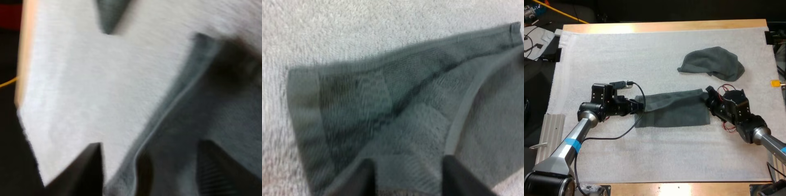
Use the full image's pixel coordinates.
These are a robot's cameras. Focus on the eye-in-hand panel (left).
The image puts the spot at pixel 175,57 at a depth of 16.6 cm.
From the lens, the spot at pixel 146,51 is about 18.6 cm away.
Between the spot at pixel 173,32 and the spot at pixel 111,53, the more distant from the lens is the spot at pixel 111,53.
Along the camera's viewing axis, the spot at pixel 184,43 is 15.9 cm out.
Along the camera's viewing axis, the spot at pixel 114,38 is 21.6 cm out.
The camera is separated from the spot at pixel 187,23 by 15.5 cm.
The segment joining the spot at pixel 173,32 and the spot at pixel 146,51 has a length of 2.7 cm.
The actual distance between the spot at pixel 187,23 and the spot at pixel 184,43 is close to 1.1 cm.
